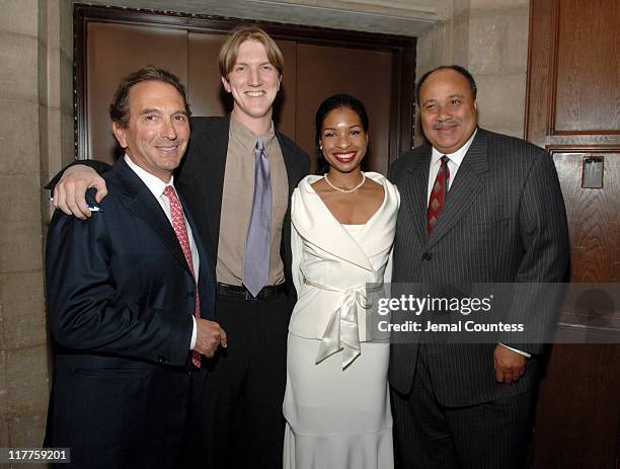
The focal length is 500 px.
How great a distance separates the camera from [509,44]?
2811mm

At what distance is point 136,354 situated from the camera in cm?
154

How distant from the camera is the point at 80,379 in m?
1.53

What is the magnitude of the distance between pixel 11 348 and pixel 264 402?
4.25 feet

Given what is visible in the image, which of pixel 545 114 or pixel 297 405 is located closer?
pixel 297 405

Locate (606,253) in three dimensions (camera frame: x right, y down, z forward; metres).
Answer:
(1.62, 0.11, 2.73)

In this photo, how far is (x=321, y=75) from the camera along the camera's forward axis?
3.23 metres

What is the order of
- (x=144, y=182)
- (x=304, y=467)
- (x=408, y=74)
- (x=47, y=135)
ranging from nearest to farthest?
(x=144, y=182) → (x=304, y=467) → (x=47, y=135) → (x=408, y=74)

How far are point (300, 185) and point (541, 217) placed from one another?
99 cm

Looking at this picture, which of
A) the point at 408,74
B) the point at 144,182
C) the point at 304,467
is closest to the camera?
the point at 144,182

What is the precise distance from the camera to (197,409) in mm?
1844

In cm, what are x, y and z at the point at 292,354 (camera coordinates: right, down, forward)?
(-8, 51, 213)

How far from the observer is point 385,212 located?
6.93 ft

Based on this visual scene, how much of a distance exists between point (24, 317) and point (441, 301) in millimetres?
1996

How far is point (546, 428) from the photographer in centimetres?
284

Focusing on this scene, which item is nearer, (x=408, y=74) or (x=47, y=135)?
(x=47, y=135)

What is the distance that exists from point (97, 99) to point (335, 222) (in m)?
1.70

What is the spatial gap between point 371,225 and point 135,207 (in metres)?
0.95

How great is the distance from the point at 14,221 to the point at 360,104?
1.72 m

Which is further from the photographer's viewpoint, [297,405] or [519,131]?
[519,131]

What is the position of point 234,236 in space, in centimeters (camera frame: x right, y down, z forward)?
(-32, 1, 213)

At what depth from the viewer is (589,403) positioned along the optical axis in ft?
9.12

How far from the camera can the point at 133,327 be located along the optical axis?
151 centimetres
